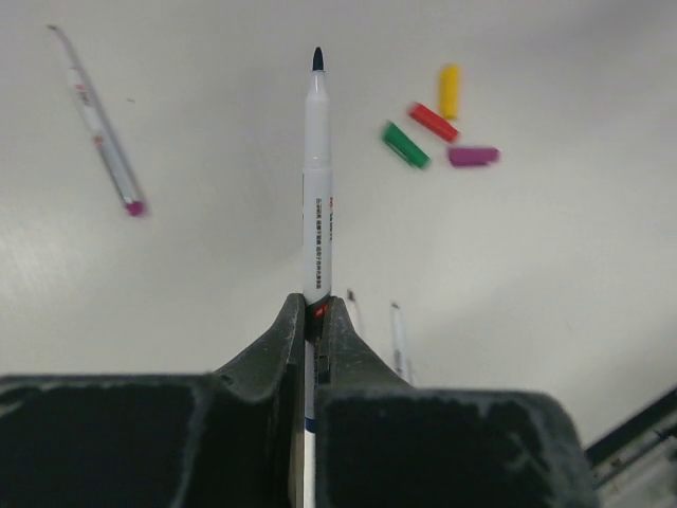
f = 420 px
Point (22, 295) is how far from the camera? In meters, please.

0.253 m from the camera.

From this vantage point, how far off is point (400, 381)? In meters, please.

Around 0.082 m.

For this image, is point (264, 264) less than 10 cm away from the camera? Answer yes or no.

No

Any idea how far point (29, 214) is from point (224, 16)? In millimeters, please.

I get 188 mm.

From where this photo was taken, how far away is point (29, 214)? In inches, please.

The depth is 10.1 in.

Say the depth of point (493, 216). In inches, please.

Maybe 13.0 in.

